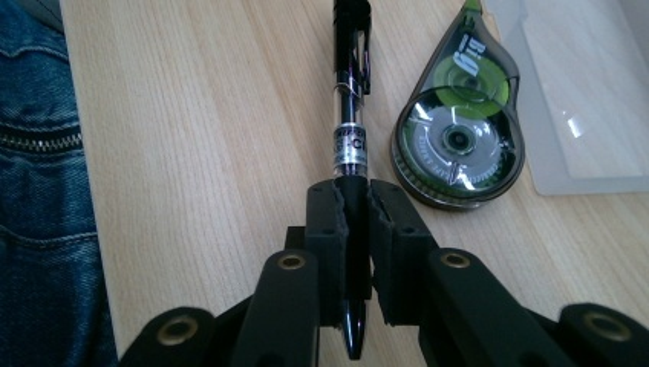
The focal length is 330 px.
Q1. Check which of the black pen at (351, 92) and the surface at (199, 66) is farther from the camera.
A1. the surface at (199, 66)

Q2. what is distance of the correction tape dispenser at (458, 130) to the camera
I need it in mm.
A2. 125 millimetres

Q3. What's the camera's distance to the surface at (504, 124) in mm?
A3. 126 millimetres

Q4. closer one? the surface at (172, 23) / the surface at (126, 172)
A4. the surface at (126, 172)

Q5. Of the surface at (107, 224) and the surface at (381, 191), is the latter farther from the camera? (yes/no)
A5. no

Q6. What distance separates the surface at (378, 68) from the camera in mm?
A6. 151 millimetres

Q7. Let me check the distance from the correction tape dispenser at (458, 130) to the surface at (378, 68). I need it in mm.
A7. 49 millimetres

